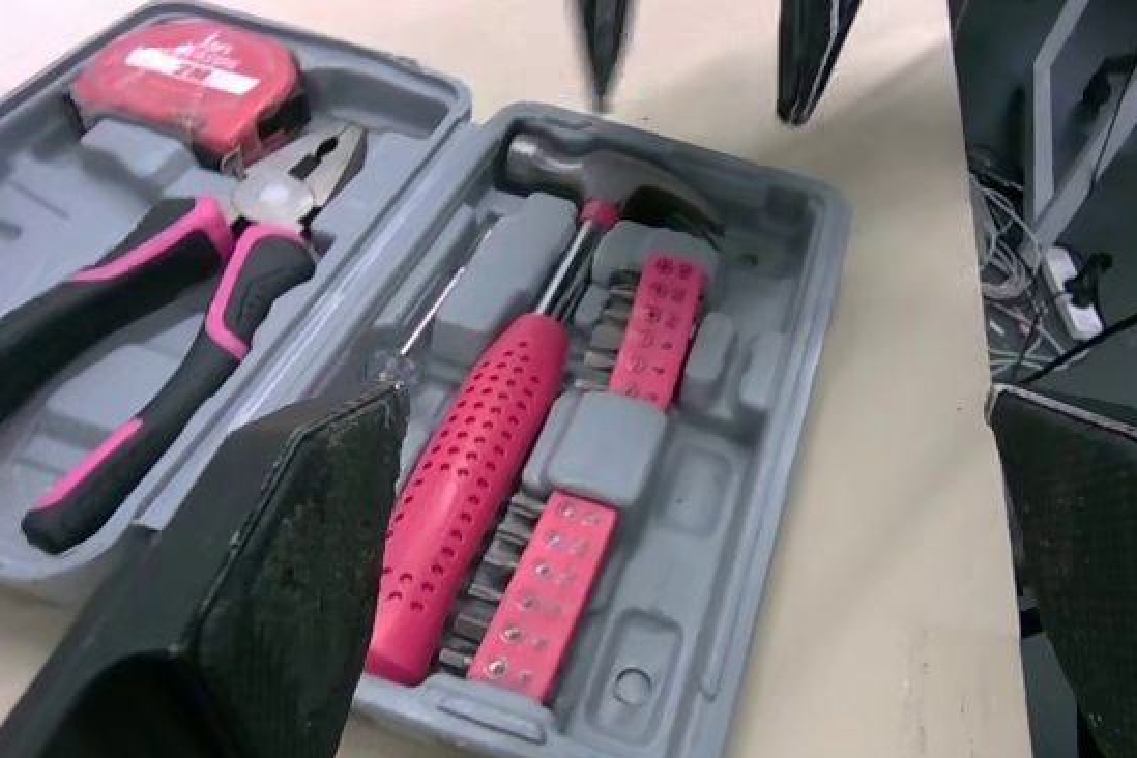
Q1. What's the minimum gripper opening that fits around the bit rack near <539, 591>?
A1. That'd be about 1.7 cm.

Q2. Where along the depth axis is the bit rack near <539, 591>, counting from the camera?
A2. The depth is 17.0 cm.

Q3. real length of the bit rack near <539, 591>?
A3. It comes to about 4.4 cm.

